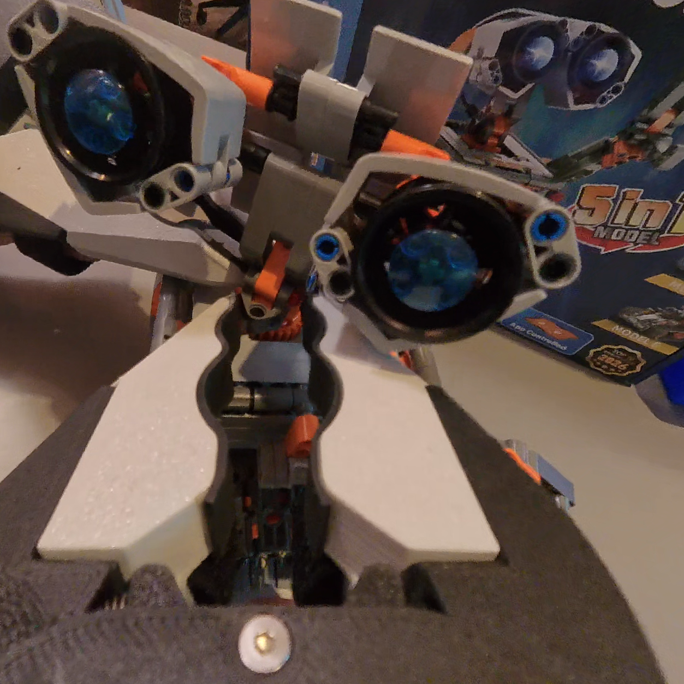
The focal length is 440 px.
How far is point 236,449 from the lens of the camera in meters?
0.15

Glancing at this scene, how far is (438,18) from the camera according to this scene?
0.735ft

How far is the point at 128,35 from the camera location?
0.286 ft

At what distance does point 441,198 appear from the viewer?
8.2cm

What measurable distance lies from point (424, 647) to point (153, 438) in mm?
52

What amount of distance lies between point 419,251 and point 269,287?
0.06m

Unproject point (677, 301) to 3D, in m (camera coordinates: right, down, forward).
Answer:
(0.185, -0.024, 0.287)

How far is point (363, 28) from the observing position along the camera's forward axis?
237mm

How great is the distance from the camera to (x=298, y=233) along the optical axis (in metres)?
0.12

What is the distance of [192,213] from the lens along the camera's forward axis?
0.734 feet

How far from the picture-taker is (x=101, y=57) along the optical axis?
8.5 cm

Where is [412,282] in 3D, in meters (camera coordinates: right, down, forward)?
(0.013, -0.012, 0.090)

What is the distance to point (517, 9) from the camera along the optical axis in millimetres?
214

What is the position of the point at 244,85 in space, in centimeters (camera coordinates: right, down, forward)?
(-2.5, -6.4, 10.6)
